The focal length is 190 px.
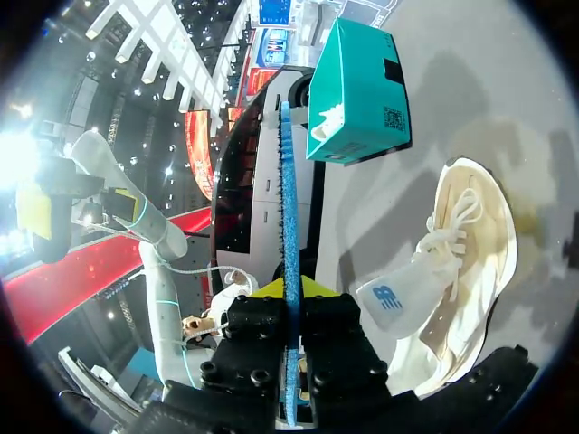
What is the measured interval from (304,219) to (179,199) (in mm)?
5023

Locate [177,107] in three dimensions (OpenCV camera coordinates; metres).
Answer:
(-3.808, -3.340, 4.837)

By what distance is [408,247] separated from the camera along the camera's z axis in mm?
296

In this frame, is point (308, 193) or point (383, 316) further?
point (308, 193)

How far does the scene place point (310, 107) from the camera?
2.025ft

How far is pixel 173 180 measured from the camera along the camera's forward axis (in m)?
5.564

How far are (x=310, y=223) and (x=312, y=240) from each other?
0.235 meters

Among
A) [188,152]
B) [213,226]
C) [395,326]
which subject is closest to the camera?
[395,326]

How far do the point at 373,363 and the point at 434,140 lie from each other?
0.314 m

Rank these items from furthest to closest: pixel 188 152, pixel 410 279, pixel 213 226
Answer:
pixel 188 152, pixel 213 226, pixel 410 279

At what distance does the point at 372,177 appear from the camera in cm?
45.1

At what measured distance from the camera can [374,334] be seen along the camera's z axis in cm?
34.2

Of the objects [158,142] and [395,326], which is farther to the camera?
[158,142]

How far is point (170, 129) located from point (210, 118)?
4.671ft

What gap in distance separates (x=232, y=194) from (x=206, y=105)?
5.299 m

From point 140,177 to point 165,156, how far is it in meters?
1.112

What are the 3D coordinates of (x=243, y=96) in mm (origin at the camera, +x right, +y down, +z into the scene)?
(-1729, -3918, 5730)

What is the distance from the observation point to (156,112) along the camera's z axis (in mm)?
4092

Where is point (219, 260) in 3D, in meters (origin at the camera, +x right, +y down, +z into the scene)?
(-1.107, 0.786, 2.650)

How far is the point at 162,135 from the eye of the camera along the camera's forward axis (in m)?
4.608

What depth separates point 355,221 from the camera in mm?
545

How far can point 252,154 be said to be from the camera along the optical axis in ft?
8.190
